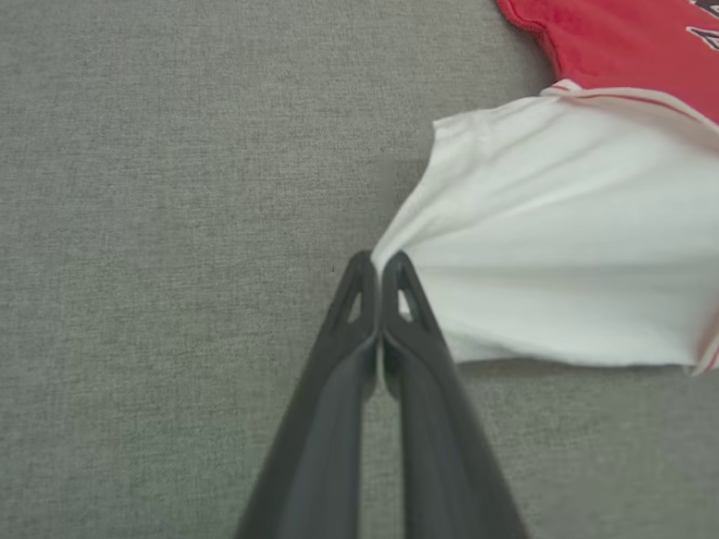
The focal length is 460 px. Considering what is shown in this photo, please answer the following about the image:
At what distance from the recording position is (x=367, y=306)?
8.7cm

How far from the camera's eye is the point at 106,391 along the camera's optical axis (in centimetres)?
15.5

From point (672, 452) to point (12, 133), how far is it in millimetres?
291

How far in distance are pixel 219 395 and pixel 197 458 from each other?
21 mm

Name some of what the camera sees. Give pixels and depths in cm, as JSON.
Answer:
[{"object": "shirt", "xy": [698, 29], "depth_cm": 23.2}]

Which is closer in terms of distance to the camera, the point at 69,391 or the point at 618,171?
the point at 618,171

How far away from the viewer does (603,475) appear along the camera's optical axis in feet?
0.544

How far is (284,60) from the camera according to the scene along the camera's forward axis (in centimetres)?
20.5

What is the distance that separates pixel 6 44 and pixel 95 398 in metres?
0.171

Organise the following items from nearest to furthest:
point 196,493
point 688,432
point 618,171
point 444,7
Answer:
point 618,171
point 196,493
point 688,432
point 444,7

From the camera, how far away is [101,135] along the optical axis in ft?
0.604

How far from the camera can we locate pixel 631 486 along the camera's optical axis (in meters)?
0.166

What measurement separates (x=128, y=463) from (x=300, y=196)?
0.364 ft

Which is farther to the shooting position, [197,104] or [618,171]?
[197,104]

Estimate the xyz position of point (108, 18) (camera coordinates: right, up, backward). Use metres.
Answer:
(-0.121, 0.121, -0.206)

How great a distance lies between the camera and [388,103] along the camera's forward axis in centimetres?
20.2

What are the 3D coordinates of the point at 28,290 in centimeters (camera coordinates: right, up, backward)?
(-12.0, -0.8, -16.2)

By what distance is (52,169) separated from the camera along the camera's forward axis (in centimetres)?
17.7
